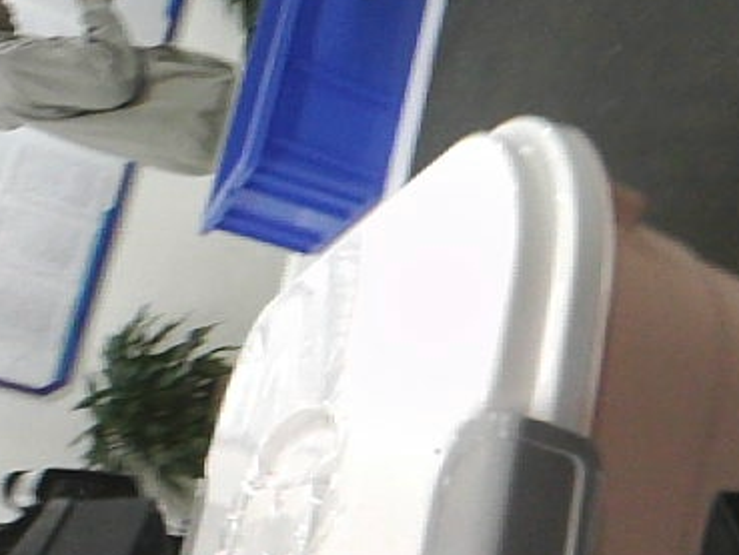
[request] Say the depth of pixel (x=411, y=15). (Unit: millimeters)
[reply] 1062 millimeters
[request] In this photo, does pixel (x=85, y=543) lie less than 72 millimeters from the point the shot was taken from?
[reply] No
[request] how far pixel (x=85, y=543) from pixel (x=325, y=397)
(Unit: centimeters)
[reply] 15.9 centimeters
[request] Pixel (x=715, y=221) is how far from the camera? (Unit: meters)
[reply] 0.413 meters
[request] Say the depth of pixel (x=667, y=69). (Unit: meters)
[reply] 0.495 meters
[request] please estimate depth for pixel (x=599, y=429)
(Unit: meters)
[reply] 0.191 meters
